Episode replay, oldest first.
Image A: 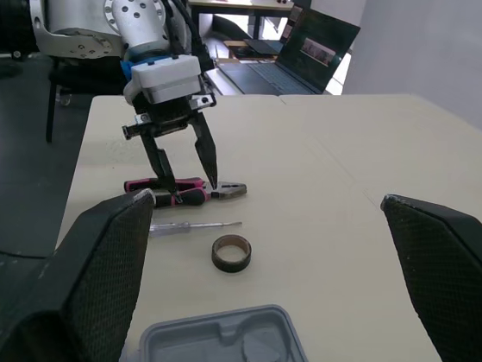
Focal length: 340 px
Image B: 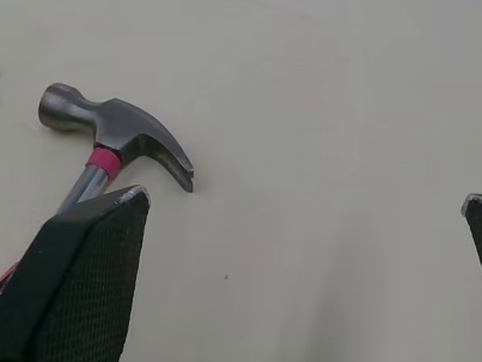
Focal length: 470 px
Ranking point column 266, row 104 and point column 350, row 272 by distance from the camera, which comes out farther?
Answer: Point column 266, row 104.
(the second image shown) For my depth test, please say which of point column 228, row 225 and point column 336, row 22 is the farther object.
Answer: Point column 336, row 22.
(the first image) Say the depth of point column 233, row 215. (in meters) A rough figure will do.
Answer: 0.40 meters.
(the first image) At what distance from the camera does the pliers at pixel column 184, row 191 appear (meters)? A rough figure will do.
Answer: 0.41 meters.
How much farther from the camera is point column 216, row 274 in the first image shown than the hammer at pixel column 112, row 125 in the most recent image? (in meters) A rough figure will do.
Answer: 0.13 meters.
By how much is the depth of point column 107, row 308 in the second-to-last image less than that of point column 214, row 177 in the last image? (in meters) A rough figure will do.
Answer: 0.14 meters.
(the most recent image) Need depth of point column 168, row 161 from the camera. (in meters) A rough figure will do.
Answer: 0.20 meters.
